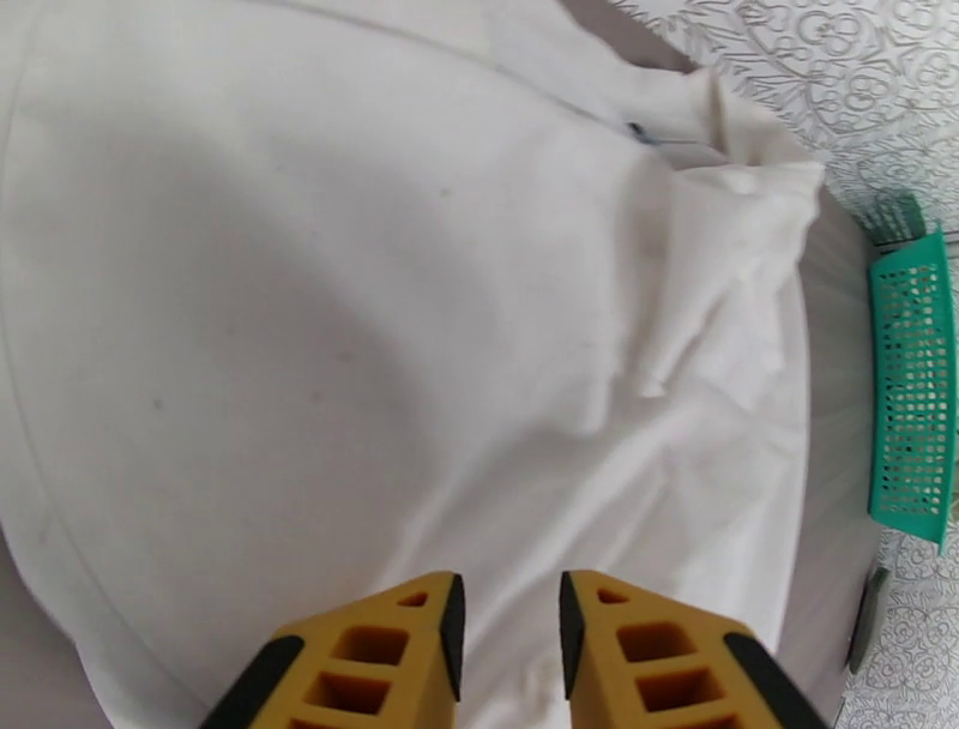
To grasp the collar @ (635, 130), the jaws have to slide right.
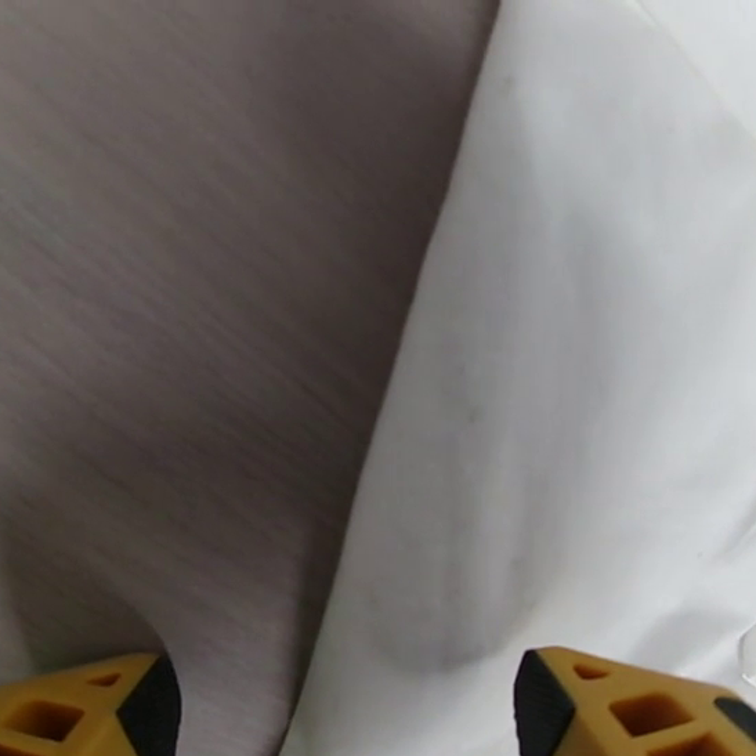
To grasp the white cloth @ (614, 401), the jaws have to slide right.
